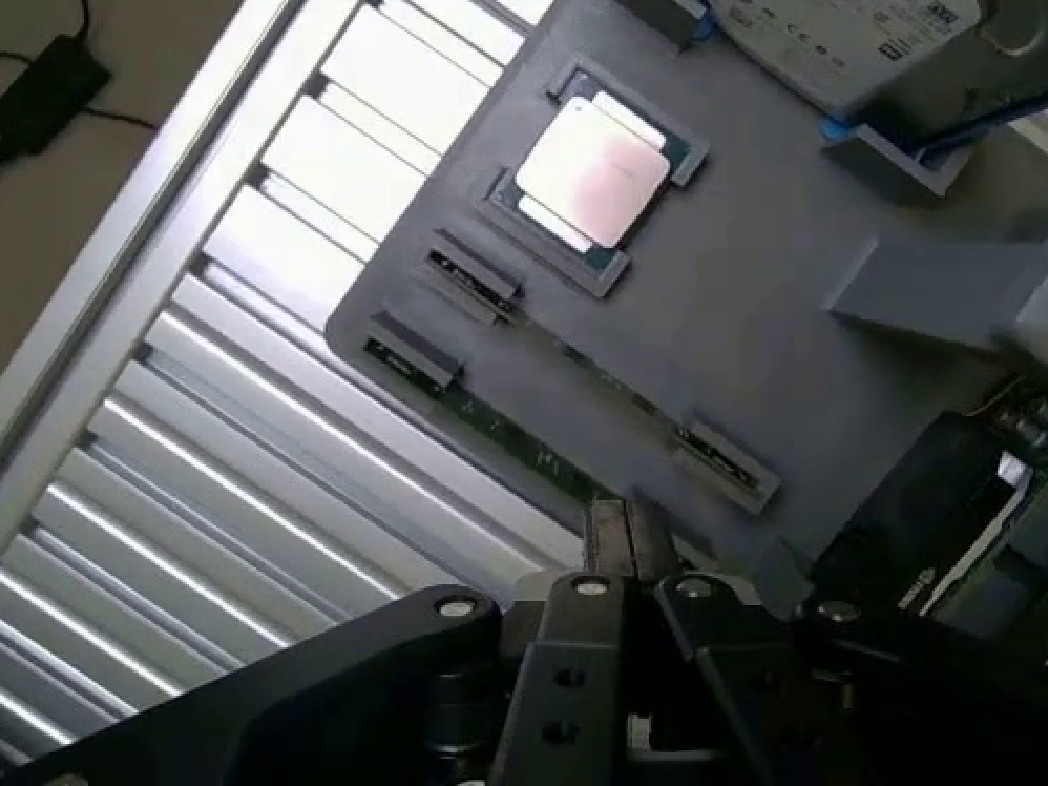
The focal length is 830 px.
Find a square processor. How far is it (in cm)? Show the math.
Location: (589, 167)
Edge pixels: (542, 137), (646, 209)
Span in the image = sqrt((646 - 542)^2 + (209 - 137)^2) = 126 px
Real span: about 4.3 cm
Depth = focal length * real span / span in the image = 830 * 4.3 / 126 = 28.3 cm
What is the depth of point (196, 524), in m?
0.316
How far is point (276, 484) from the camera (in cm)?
31.5
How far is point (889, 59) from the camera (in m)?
0.225
